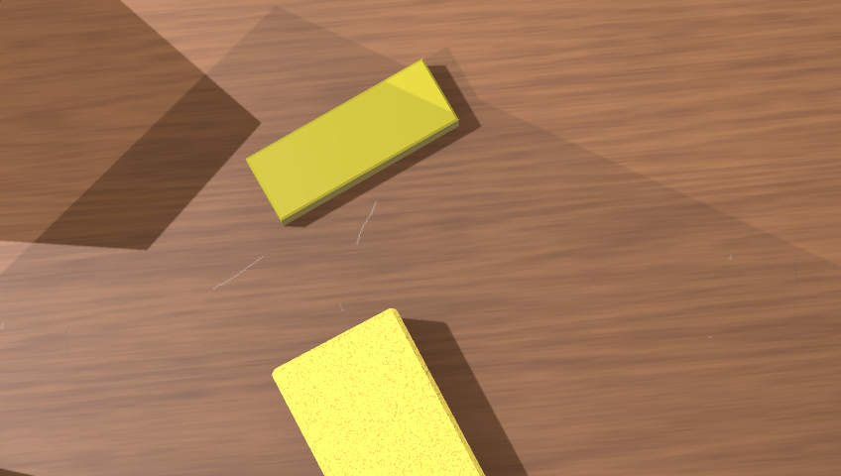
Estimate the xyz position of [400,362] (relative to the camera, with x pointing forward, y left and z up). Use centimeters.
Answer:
(99.6, 0.8, -5.0)

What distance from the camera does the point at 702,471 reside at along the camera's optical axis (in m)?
1.023

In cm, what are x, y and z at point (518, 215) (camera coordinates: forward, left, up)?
(103.9, -4.1, 0.9)

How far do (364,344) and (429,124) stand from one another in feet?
0.322

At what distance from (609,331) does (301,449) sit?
0.136m

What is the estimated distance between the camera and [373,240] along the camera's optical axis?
3.404 ft

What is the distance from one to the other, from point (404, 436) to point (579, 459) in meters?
0.079

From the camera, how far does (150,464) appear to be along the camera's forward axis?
102.5 centimetres

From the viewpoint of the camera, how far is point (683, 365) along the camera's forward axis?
40.52 inches

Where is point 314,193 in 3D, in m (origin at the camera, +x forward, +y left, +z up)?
(1.024, 0.043, 0.018)

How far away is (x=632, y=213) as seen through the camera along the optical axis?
3.408ft

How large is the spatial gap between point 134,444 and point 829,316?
29.1 cm

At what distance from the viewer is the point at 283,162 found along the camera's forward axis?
1026mm

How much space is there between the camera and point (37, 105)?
1047mm

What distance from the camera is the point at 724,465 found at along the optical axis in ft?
3.357

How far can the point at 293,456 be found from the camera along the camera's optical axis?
3.362 feet

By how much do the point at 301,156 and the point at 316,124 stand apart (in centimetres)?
1.5
